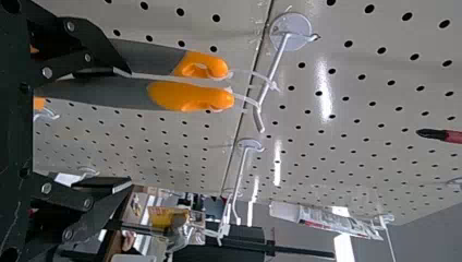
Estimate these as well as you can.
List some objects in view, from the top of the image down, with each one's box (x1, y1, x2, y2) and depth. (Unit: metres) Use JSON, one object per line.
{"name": "white metal hook", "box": [253, 13, 320, 133], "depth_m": 0.190}
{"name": "white metal hook", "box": [33, 107, 60, 122], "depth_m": 0.310}
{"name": "white metal hook", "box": [230, 139, 265, 225], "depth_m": 0.326}
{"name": "white metal hook", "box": [77, 166, 100, 180], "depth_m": 0.457}
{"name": "yellow plastic package", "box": [148, 206, 190, 229], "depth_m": 0.382}

